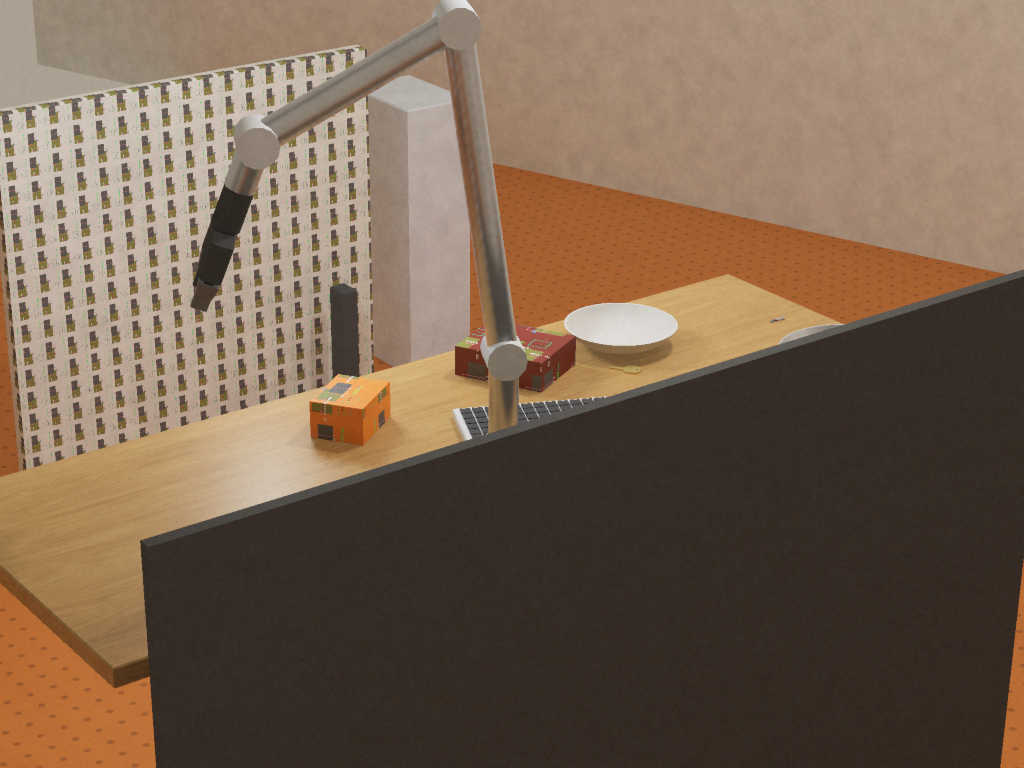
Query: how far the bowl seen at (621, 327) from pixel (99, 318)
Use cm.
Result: 149 centimeters
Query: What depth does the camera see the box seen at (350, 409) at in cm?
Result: 324 centimeters
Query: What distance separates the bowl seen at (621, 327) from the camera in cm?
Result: 367 centimeters
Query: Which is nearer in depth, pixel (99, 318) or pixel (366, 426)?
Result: pixel (366, 426)
